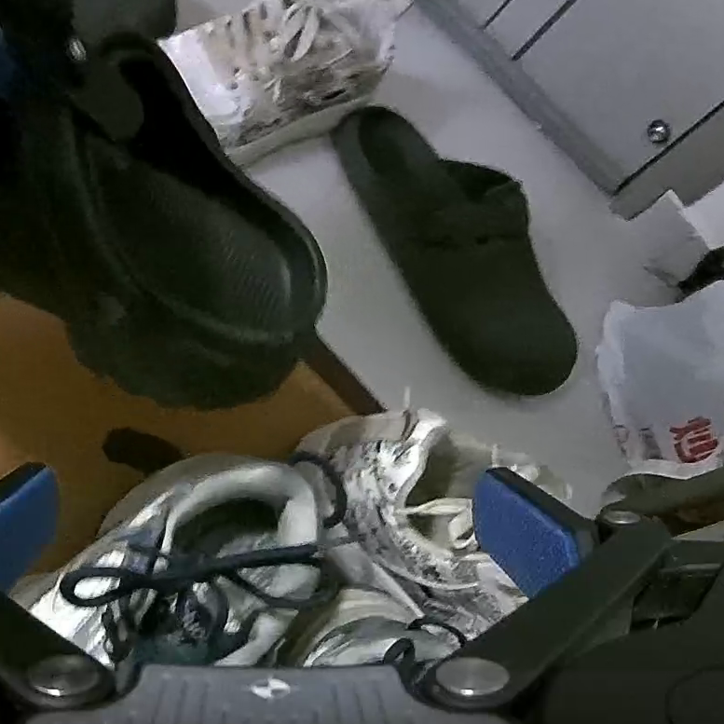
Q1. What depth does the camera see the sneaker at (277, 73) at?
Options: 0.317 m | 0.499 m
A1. 0.499 m

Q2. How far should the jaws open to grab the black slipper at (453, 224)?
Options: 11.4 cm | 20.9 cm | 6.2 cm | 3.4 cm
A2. 11.4 cm

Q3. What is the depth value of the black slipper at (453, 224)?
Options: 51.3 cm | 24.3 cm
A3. 51.3 cm

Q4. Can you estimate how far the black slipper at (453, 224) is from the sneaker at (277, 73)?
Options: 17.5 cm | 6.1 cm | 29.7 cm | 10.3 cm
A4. 17.5 cm

